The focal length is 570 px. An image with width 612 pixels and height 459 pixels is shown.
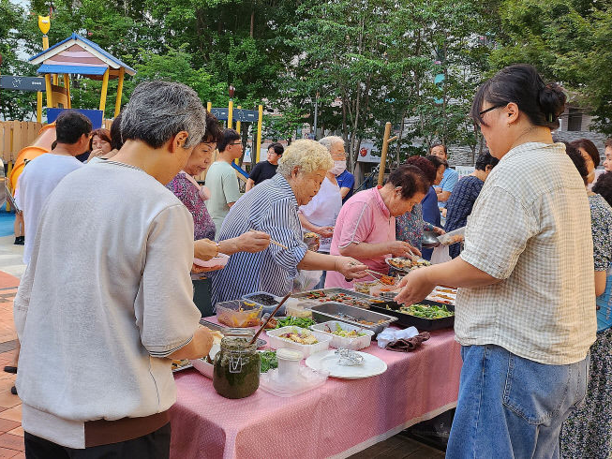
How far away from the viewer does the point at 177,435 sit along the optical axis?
191 cm

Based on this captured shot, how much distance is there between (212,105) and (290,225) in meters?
17.5

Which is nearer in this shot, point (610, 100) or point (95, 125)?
point (95, 125)

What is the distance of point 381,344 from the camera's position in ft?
8.68

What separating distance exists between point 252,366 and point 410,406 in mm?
939

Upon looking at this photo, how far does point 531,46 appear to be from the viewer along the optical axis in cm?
1404

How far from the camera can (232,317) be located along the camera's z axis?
2.66 m

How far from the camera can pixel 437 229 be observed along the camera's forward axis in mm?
4976

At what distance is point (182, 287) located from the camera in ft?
4.42

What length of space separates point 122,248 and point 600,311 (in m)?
2.12

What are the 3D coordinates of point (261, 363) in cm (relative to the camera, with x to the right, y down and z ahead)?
(-17, 52, 219)

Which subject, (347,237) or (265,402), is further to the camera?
(347,237)

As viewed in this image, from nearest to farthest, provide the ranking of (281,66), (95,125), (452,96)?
(95,125) → (452,96) → (281,66)

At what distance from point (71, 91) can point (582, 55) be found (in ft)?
48.3

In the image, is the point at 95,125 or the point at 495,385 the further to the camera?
the point at 95,125

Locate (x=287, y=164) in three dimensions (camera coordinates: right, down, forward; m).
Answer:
(-0.11, -0.36, 3.16)

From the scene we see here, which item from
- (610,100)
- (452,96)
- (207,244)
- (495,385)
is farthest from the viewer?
(452,96)

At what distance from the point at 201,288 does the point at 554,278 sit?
205 cm

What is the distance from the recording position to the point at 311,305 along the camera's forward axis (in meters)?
3.05

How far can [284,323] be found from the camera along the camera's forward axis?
274 centimetres

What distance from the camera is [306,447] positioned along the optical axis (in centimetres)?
204

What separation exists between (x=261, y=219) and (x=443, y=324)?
1.09 metres

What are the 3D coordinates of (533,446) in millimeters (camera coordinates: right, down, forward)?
(742, 708, 1897)
